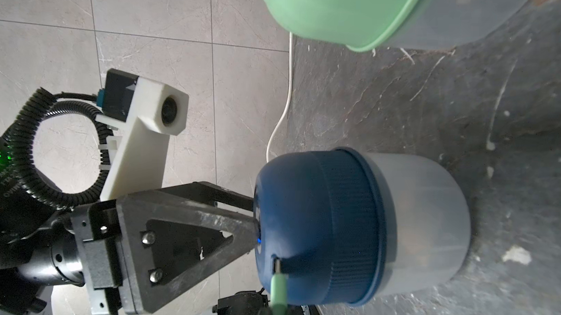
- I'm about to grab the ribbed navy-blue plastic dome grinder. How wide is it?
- about 6.2 cm
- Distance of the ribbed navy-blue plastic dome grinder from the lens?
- about 10.8 cm
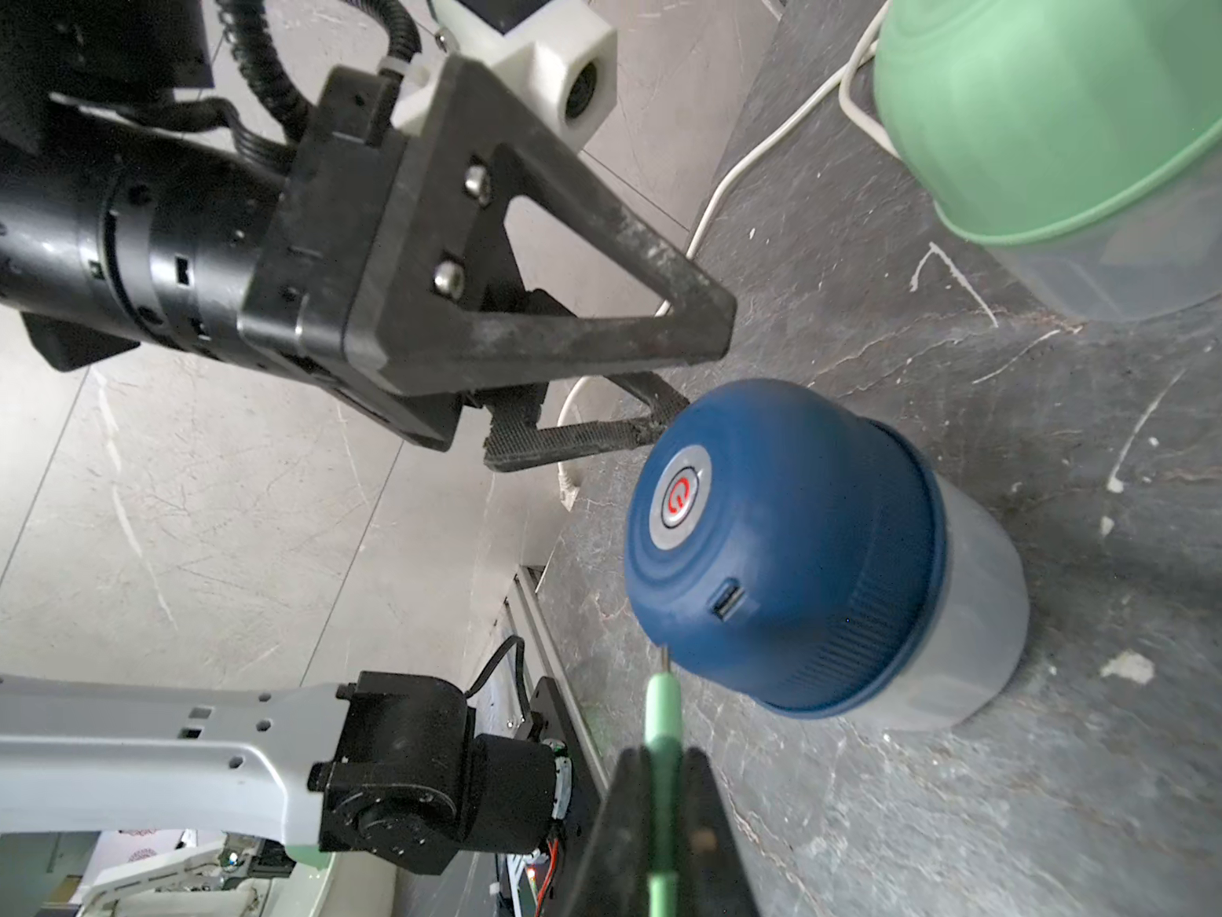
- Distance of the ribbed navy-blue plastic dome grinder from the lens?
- about 12.5 cm
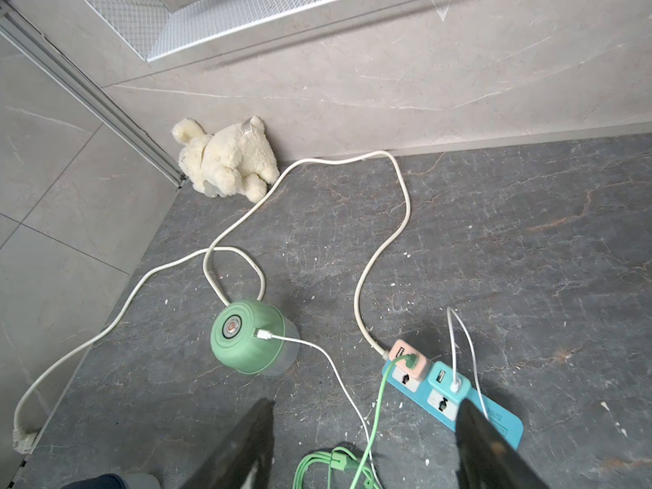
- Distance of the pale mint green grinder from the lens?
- about 34.3 cm
